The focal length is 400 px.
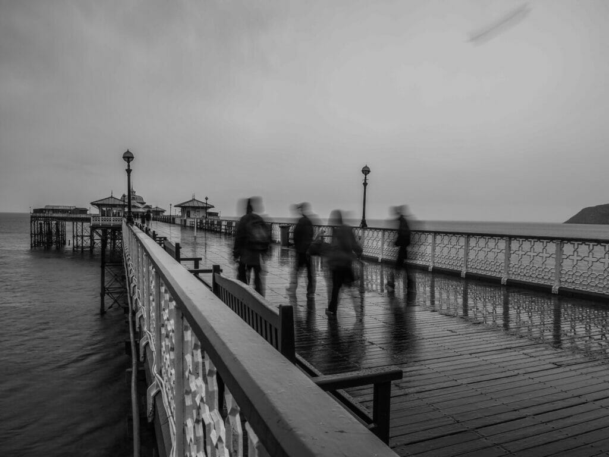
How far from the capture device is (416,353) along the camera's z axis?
15.2 feet

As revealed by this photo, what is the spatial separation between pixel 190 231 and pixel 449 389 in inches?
1267

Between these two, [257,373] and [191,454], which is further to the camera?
[191,454]

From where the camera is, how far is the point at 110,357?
14117 millimetres

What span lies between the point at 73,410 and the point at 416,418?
34.7ft

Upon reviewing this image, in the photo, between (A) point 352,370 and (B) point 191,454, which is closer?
(B) point 191,454

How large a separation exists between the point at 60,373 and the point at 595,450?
14.6m

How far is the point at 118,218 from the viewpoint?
134 ft

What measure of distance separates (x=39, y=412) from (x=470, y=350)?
10.8 m

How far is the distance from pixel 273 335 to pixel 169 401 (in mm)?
1207

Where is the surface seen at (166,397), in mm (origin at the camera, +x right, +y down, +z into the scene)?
(-937, 1147, 2686)

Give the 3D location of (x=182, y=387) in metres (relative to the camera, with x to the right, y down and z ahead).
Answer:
(-0.59, 0.76, 1.91)

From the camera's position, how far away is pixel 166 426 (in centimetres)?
279

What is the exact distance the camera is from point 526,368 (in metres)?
4.21

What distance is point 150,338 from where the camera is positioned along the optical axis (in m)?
3.96

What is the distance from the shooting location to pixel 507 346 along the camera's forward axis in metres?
4.93

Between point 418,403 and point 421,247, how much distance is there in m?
10.2

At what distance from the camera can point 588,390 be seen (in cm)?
369

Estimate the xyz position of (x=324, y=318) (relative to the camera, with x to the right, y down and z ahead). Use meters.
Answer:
(0.31, 1.41, 6.18)

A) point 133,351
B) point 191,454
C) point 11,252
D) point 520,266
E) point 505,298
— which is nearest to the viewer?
point 191,454

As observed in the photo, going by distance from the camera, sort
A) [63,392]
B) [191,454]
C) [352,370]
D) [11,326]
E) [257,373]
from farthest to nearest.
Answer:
[11,326] → [63,392] → [352,370] → [191,454] → [257,373]

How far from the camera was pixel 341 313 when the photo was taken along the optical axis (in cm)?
650

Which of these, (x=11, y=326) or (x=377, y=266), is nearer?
(x=377, y=266)
